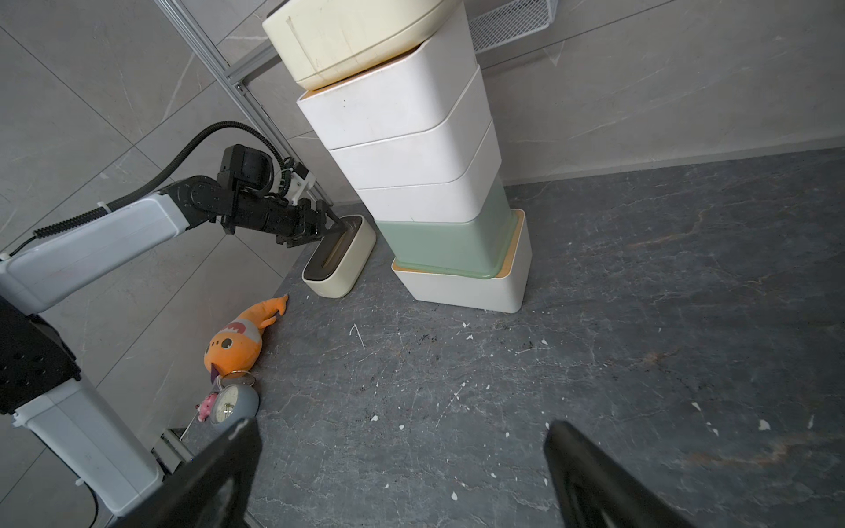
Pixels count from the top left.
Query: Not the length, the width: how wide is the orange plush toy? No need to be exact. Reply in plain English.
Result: Measured across, the orange plush toy comes to 9 centimetres.
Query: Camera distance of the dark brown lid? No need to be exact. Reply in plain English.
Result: In this image, the depth of the dark brown lid is roughly 67 centimetres.
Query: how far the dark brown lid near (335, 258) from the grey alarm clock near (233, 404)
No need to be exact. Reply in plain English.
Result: In the real scene, the dark brown lid and the grey alarm clock are separated by 33 centimetres, point to point.
